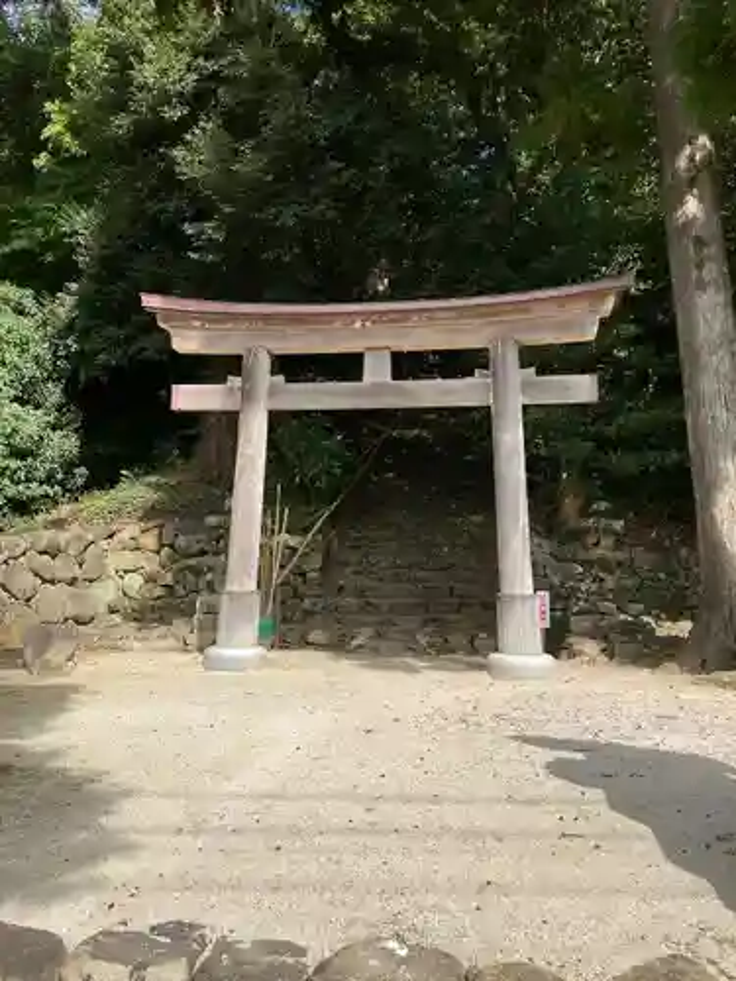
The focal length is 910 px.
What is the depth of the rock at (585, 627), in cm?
938.3
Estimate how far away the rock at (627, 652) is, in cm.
886.7
